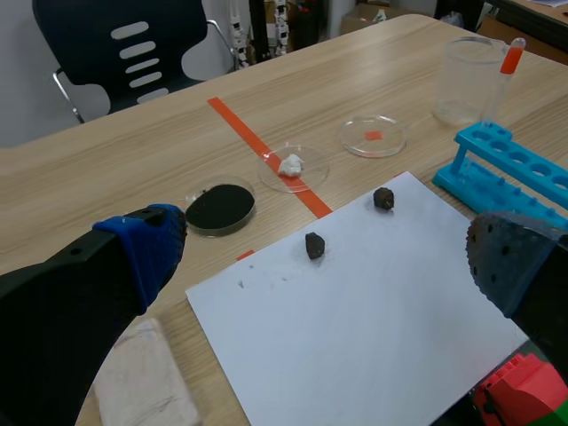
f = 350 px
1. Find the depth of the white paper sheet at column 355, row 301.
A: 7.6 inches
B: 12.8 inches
B
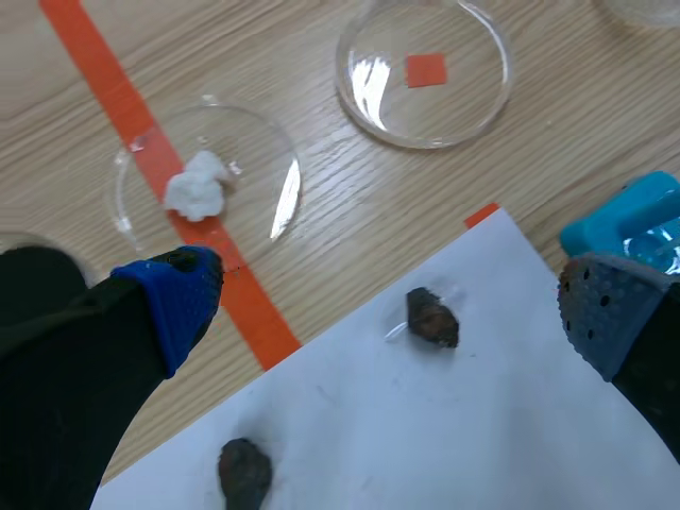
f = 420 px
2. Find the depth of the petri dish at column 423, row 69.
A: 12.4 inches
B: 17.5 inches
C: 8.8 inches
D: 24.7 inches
C
